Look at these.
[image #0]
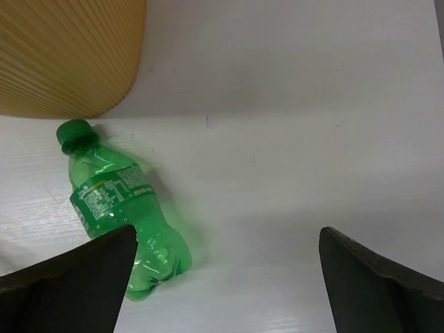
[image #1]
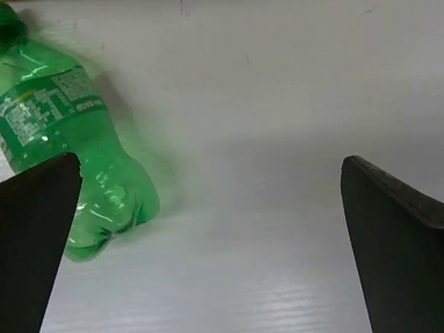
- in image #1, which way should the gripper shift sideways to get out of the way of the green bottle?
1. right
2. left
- 1
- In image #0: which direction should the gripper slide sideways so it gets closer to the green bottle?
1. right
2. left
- 2
